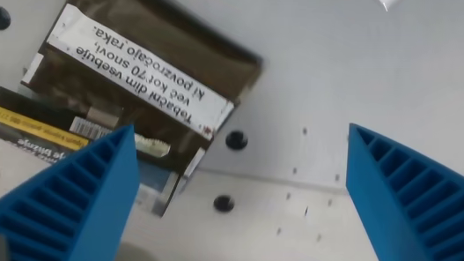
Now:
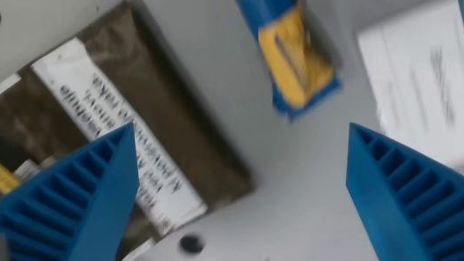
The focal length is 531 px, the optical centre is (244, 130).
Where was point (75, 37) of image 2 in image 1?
[67, 3]
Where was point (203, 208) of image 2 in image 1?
[230, 105]
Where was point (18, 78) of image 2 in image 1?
[42, 56]
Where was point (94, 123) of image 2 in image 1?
[113, 68]
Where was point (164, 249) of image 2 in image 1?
[216, 151]
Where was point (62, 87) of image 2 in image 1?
[77, 50]
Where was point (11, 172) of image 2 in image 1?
[67, 130]
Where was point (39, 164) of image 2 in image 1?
[85, 117]
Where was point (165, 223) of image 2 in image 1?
[207, 129]
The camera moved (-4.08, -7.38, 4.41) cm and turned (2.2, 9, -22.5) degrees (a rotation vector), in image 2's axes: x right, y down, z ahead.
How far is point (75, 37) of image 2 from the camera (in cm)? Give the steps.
Match in image 1: (67, 3)
Lens distortion: small
With the camera's turn undone = (67, 3) rotated by (-2.2, -9, 22.5) degrees = (36, -60)
Shift in y = -60 - 37 = -97 px
Pixels from centre = -60 - 130 = -190 px
Depth = (focal length · move down - pixels from centre · move ahead) / shift = (531 · (-7.38) - (-190) · 4.41) / (-97) = (-3918.78 - (-837.9)) / (-97) = -3080.88 / (-97) = 31.8 cm
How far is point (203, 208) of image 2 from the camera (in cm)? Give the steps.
Match in image 1: (230, 105)
Lens distortion: small
With the camera's turn undone = (230, 105) rotated by (-2.2, -9, 22.5) degrees = (155, 105)
Shift in y = 105 - 208 = -103 px
Pixels from centre = 105 - 130 = -25 px
Depth = (focal length · move down - pixels from centre · move ahead) / shift = (531 · (-7.38) - (-25) · 4.41) / (-103) = (-3918.78 - (-110.25)) / (-103) = -3808.53 / (-103) = 37.0 cm
